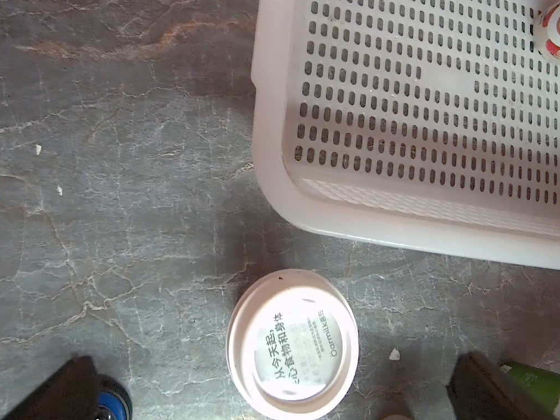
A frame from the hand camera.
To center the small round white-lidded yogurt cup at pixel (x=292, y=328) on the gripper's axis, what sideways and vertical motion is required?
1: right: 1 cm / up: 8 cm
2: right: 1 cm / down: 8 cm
2
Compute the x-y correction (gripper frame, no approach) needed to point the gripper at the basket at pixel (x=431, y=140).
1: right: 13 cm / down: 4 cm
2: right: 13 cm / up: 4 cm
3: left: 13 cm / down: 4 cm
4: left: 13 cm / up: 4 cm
1
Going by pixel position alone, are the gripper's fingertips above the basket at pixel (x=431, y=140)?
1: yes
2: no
2
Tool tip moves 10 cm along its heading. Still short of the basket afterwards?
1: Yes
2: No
1
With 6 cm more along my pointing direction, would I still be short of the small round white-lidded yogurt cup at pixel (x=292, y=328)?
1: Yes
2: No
1
